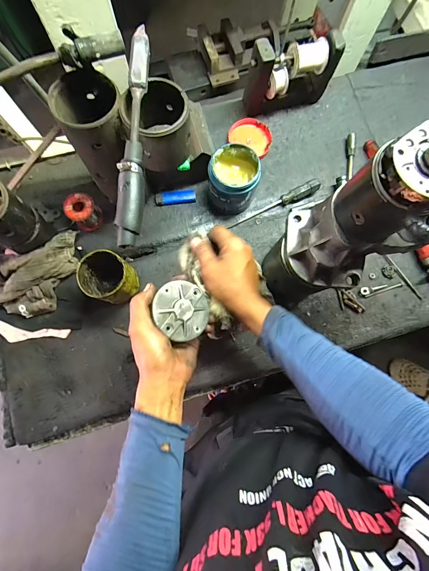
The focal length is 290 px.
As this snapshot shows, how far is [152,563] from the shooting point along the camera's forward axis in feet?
0.919

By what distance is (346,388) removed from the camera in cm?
30.8

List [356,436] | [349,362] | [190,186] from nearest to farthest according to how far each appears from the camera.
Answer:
[356,436]
[349,362]
[190,186]

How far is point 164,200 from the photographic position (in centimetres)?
57.7

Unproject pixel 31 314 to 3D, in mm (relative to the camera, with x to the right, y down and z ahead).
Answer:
(-333, 52, 527)

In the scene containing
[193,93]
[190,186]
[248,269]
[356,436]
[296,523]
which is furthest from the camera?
[193,93]

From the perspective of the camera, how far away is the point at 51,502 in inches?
49.21

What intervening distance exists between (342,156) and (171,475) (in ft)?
2.155

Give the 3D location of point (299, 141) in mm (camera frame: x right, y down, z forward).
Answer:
(186, -316, 636)

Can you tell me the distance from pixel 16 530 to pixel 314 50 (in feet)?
6.317

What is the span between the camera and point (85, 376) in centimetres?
52.7

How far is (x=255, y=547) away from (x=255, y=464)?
3.95 inches

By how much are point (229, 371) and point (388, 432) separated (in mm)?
293

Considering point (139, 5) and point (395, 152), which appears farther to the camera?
point (139, 5)

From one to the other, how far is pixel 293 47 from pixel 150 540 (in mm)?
754

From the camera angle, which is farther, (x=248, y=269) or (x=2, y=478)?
(x=2, y=478)

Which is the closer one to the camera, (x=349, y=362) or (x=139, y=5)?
(x=349, y=362)

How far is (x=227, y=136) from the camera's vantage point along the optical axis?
24.15 inches

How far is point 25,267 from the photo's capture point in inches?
19.89

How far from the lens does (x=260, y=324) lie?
36.8 centimetres

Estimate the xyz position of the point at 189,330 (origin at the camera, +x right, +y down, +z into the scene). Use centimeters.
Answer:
(-3.2, 5.8, 37.3)

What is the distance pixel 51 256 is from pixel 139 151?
286 millimetres

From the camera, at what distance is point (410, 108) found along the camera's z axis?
688 mm
